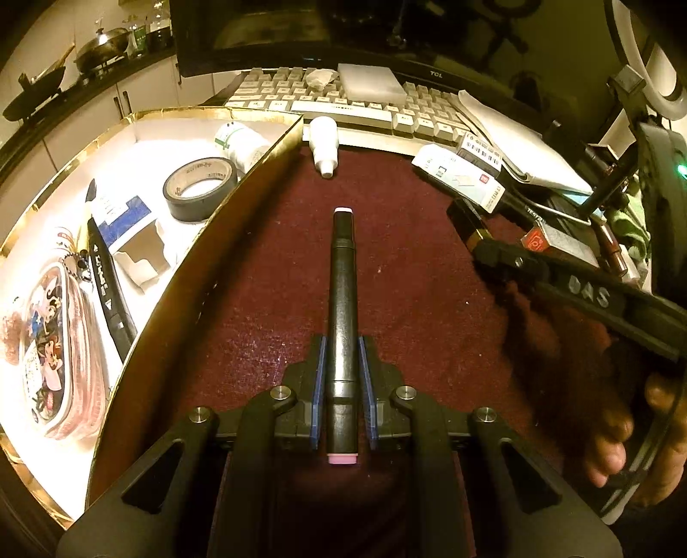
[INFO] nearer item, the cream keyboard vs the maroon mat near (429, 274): The maroon mat.
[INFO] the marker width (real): 0.014 m.
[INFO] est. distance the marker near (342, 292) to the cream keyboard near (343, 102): 0.221 m.
